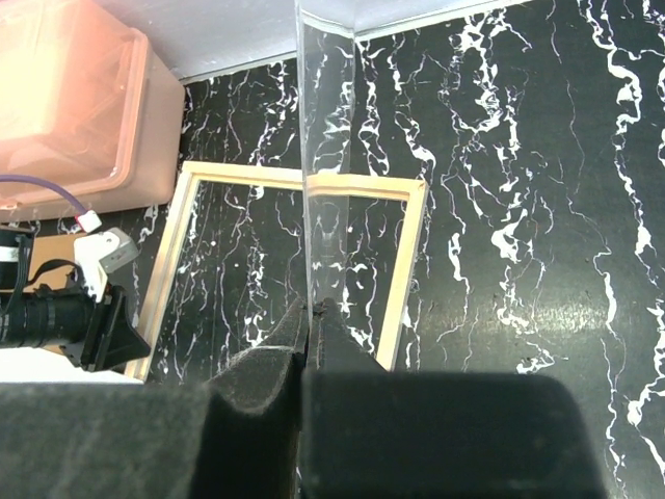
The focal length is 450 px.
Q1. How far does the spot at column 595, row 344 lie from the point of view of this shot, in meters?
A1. 0.423 m.

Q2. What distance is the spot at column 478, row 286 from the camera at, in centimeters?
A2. 47.1 cm.

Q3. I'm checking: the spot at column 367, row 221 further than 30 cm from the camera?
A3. Yes.

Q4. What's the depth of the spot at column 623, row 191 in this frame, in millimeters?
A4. 446 mm.

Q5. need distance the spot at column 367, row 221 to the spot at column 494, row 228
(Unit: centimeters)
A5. 14.2 cm.

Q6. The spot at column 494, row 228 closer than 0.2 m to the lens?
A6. No.

